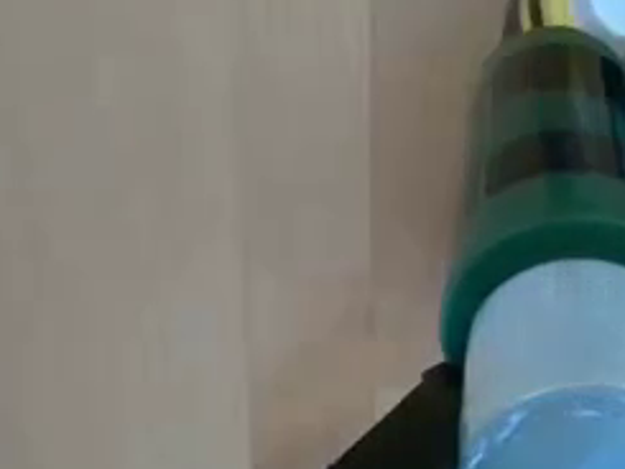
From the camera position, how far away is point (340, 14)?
30.4 cm

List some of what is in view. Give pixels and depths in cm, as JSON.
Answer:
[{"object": "green paint bottle", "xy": [554, 144], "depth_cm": 11.0}]

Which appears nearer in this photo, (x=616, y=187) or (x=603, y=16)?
(x=616, y=187)

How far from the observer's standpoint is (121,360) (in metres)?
0.326

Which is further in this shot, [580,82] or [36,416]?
[36,416]

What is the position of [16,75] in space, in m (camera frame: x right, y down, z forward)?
(-0.096, -0.054, 0.311)

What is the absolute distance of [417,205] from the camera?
314 millimetres

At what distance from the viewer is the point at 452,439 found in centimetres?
8.2

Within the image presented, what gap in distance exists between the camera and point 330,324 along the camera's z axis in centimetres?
32.3

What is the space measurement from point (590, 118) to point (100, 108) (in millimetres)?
226

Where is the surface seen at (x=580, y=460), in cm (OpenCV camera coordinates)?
(2.6, 2.2, 7.6)

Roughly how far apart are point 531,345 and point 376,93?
0.771 ft

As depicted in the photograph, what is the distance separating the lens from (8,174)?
1.038 feet

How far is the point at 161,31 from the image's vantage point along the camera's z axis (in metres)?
0.307

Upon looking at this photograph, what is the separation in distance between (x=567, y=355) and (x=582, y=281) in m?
0.013

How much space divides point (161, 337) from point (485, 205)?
235mm

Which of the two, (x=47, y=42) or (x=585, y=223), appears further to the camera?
(x=47, y=42)

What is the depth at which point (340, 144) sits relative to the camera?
0.312 meters
